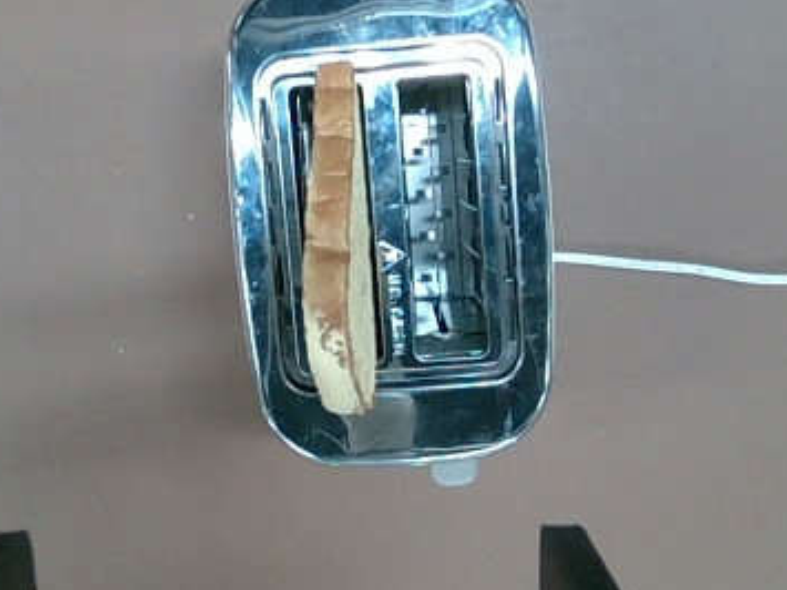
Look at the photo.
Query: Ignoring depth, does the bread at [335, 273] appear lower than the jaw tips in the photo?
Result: No.
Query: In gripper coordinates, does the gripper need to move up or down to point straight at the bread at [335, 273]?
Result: The gripper should go up.
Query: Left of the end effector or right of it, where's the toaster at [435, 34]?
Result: From what I can see, right.
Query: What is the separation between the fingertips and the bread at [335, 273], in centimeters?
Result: About 17.8 centimeters from the bread at [335, 273].
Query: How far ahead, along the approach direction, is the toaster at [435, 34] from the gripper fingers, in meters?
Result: Approximately 0.255 meters.
